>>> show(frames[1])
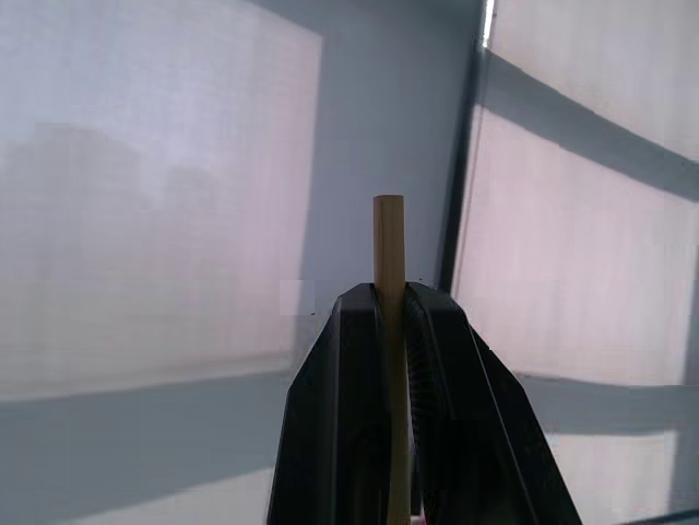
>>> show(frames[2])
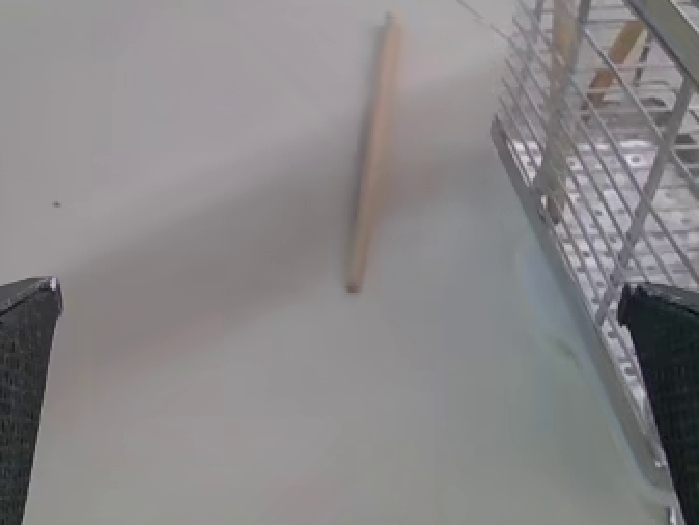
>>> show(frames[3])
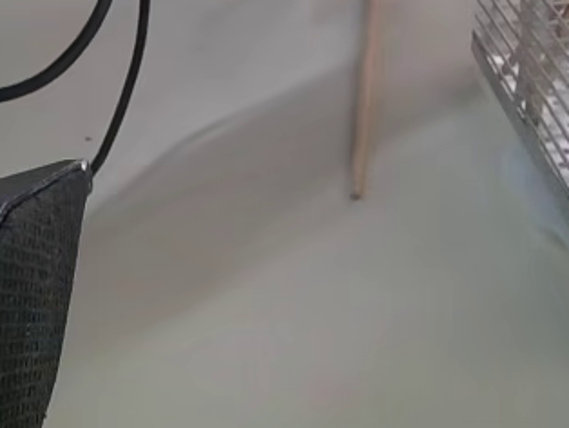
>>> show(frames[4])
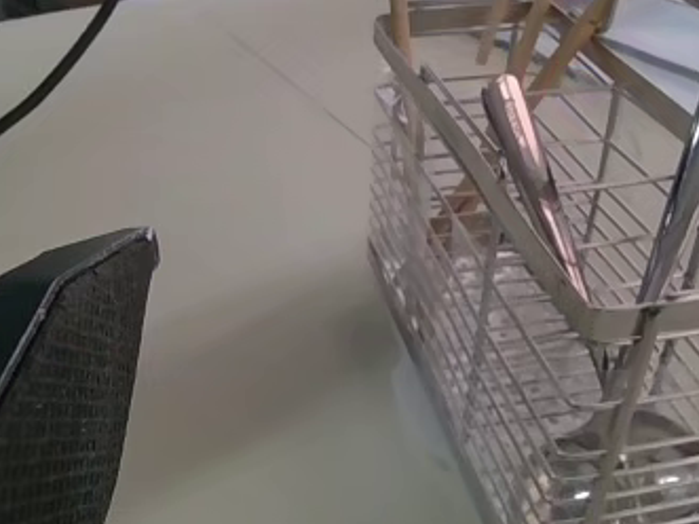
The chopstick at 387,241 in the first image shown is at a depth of 9.5 cm.
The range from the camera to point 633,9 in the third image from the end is 26.3 cm.
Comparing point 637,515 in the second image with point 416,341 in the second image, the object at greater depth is point 416,341 in the second image.
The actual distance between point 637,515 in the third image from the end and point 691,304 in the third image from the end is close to 21.0 cm.
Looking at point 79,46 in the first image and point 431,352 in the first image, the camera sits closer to point 431,352 in the first image.
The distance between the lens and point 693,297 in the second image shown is 10.0 cm.
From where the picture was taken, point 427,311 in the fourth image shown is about 37.2 cm away.
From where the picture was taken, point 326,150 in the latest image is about 53.4 cm away.
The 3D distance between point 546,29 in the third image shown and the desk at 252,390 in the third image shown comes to 19.2 cm.
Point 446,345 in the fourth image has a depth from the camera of 36.0 cm.
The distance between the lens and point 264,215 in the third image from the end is 38.1 cm.
